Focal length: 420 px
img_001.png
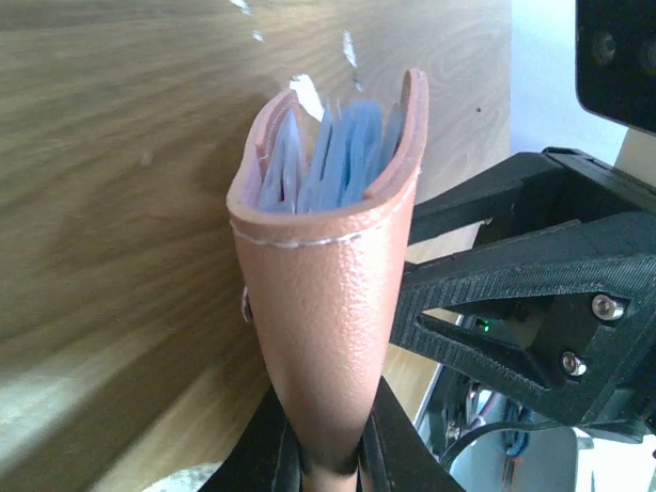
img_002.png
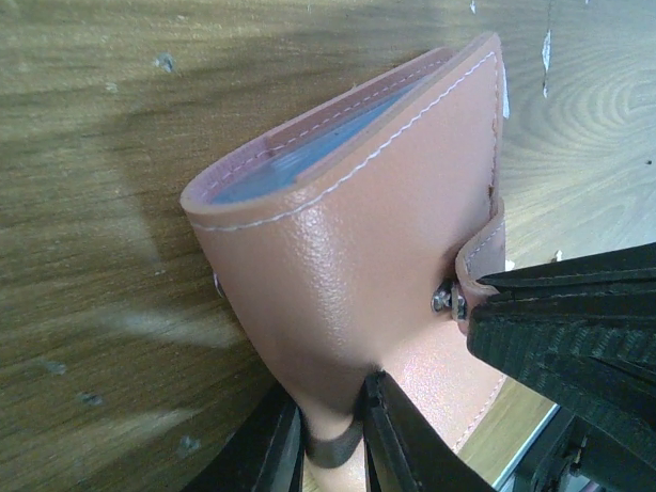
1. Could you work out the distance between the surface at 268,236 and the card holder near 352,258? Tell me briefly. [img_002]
Approximately 1.7 cm.
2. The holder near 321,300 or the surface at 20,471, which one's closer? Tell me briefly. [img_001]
Going with the holder near 321,300.
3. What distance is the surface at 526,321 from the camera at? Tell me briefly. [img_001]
That's 15.0 cm.
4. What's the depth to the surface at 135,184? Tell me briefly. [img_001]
Estimated at 8.5 cm.
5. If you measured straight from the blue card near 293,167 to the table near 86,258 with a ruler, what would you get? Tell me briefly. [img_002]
Roughly 3.3 cm.
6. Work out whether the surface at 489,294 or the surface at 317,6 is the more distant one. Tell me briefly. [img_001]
The surface at 317,6 is farther.
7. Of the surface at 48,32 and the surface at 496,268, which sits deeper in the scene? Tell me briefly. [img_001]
It's the surface at 496,268.
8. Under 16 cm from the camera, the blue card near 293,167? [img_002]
Yes.
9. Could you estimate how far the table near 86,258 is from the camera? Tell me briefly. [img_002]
About 6.0 cm.
